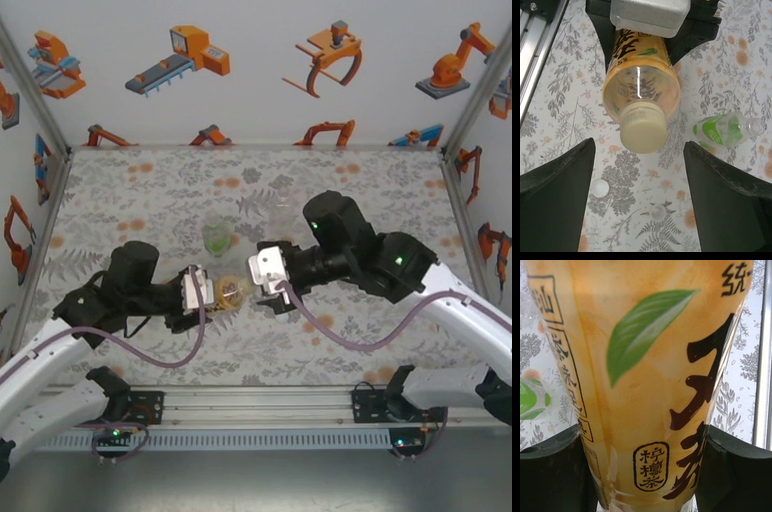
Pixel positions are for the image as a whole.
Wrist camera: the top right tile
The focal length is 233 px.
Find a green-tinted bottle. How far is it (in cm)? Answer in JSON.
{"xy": [720, 130], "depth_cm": 41.5}
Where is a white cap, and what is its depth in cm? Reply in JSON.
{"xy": [600, 188], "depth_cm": 42.2}
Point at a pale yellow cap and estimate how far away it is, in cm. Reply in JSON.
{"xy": [643, 130], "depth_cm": 15.0}
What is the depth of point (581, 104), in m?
0.431
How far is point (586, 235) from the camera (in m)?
0.406
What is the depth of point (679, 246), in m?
0.470
